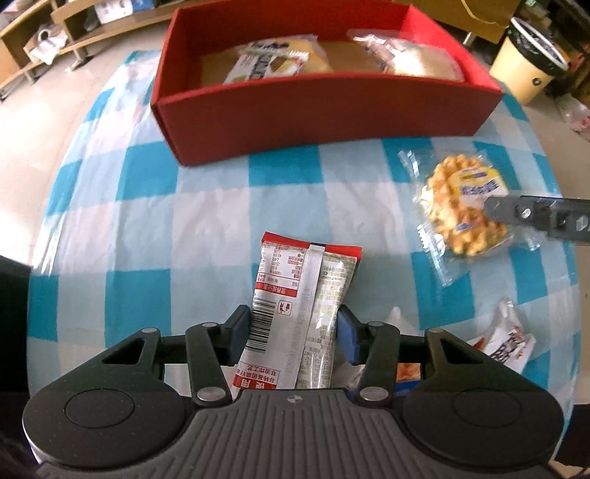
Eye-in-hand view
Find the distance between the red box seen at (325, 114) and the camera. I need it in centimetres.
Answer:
~17.5 cm.
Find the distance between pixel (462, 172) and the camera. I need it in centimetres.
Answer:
~17.8 cm.
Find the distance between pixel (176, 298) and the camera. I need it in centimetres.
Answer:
~16.8 cm.
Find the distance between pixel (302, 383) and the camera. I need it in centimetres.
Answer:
~13.9 cm.
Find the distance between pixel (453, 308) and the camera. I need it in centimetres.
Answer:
~17.6 cm.
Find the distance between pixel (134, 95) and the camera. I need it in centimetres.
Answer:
~22.4 cm.
